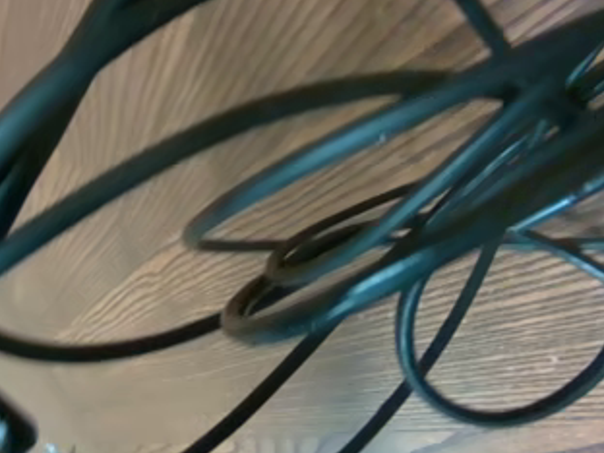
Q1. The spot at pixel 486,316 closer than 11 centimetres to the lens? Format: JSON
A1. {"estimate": false}

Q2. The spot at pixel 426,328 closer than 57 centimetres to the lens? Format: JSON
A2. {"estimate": true}

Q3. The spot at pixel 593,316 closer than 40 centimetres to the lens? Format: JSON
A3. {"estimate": true}

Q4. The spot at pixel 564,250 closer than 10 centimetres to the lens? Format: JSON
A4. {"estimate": false}

